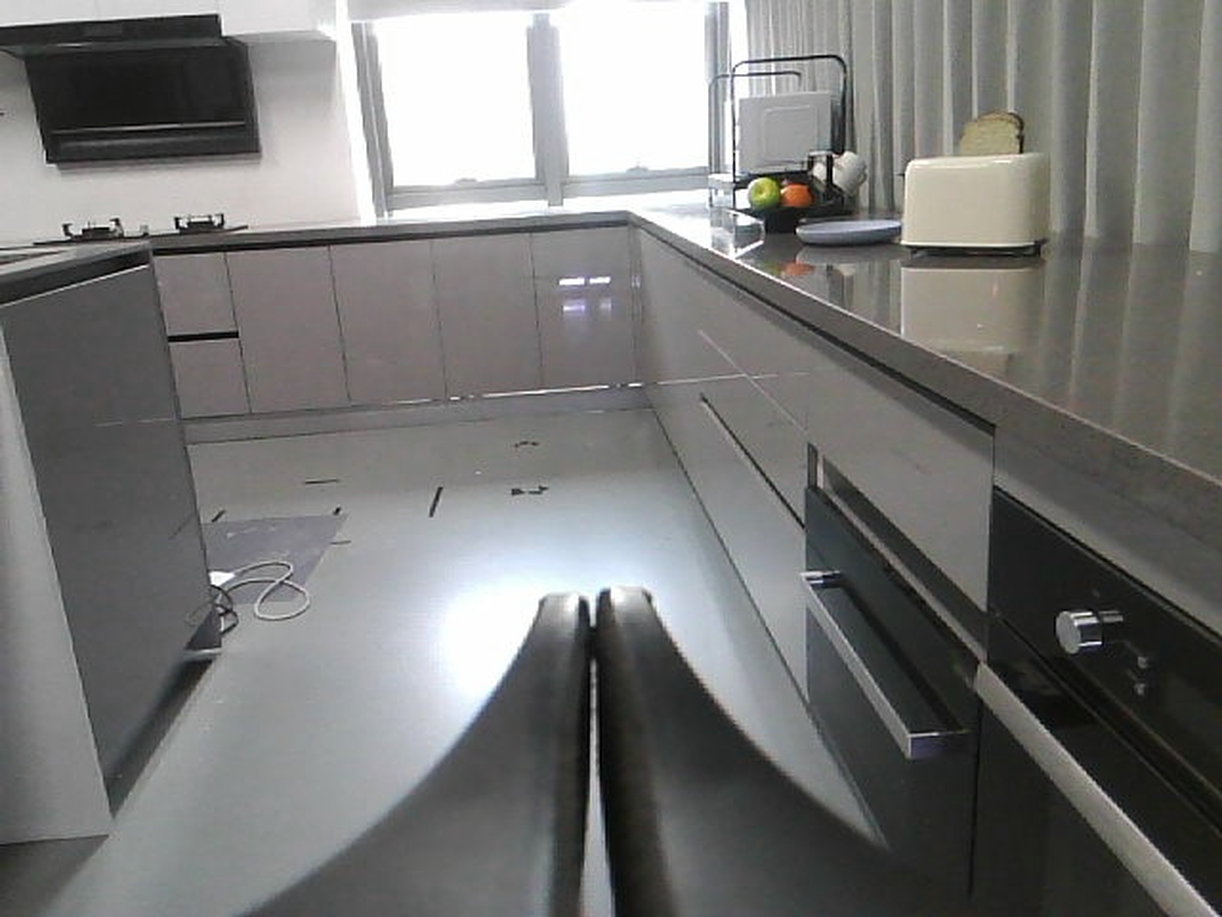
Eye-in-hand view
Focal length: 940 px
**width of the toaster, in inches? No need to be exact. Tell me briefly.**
About 6 inches.

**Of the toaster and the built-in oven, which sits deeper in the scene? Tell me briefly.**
The more distant is the toaster.

